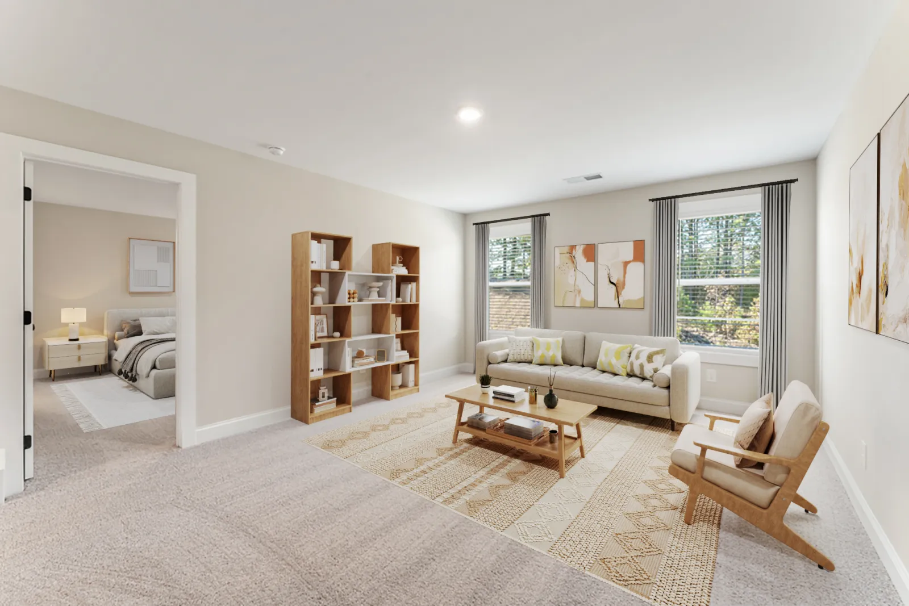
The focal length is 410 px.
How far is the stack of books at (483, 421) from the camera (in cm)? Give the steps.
Endpoints: (467, 417), (496, 423)
Real size ≈ 25.4 cm
Size in pixels = √((496 − 467)² + (423 − 417)²) = 30 px
Depth = focal length × real size / size in pixels = 410 × 25.4 / 30 = 347.1 cm
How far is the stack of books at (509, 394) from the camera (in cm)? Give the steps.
Endpoints: (492, 390), (525, 396)
Real size ≈ 28.5 cm
Size in pixels = √((525 − 492)² + (396 − 390)²) = 34 px
Depth = focal length × real size / size in pixels = 410 × 28.5 / 34 = 343.7 cm
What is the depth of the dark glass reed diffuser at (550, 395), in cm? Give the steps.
Endpoints: (552, 368), (552, 409)
Real size ≈ 32.2 cm
Size in pixels = 409 − 368 = 41 px
Depth = focal length × real size / size in pixels = 410 × 32.2 / 41 = 322.0 cm
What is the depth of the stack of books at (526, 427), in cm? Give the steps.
Endpoints: (504, 422), (543, 432)
Real size ≈ 31.8 cm
Size in pixels = √((543 − 504)² + (432 − 422)²) = 40 px
Depth = focal length × real size / size in pixels = 410 × 31.8 / 40 = 325.9 cm
